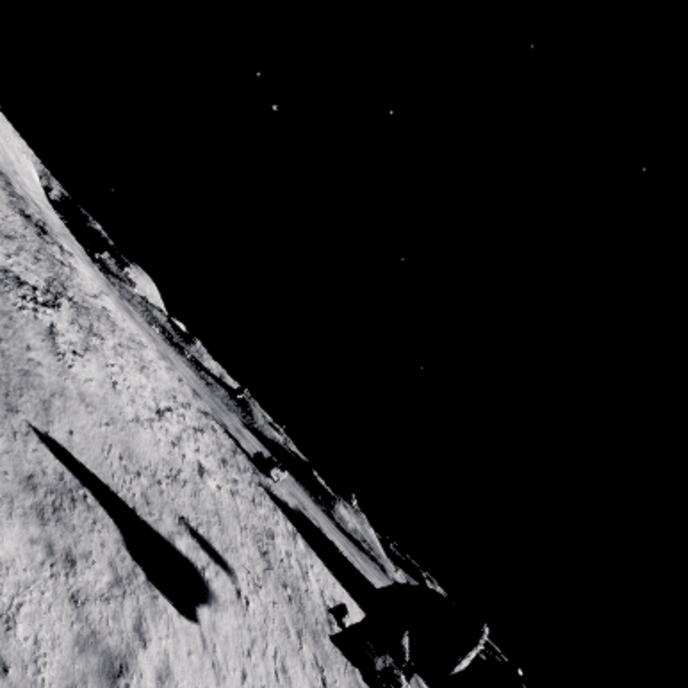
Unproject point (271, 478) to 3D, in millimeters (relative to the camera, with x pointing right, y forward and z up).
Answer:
(-5402, 40005, -9882)

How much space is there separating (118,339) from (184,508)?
11.1m

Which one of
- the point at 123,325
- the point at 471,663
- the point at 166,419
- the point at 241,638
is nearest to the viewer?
the point at 241,638

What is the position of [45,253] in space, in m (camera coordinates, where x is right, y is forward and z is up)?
(-13.42, 24.96, 3.90)

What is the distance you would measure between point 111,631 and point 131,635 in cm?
67

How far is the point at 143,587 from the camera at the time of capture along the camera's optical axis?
12193 mm

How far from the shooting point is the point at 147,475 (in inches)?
698

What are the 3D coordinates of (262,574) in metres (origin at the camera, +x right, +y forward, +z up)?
(-3.41, 22.20, -9.55)

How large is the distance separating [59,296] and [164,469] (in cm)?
825

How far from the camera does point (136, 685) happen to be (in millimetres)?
9419

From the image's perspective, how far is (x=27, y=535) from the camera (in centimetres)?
952

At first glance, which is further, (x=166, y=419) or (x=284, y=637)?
(x=166, y=419)

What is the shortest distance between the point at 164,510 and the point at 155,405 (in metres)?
8.20

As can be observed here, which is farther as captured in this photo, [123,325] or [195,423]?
[123,325]

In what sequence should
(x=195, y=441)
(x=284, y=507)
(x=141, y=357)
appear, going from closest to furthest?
(x=195, y=441) < (x=141, y=357) < (x=284, y=507)

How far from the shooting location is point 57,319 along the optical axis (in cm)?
1971

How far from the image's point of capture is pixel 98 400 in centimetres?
1818

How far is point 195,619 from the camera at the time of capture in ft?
44.6

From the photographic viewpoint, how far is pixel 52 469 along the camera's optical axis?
12195 millimetres

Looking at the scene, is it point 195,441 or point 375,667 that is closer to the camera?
point 375,667

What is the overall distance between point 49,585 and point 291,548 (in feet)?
74.5

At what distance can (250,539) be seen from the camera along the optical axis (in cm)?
2404

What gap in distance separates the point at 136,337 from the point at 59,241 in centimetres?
703
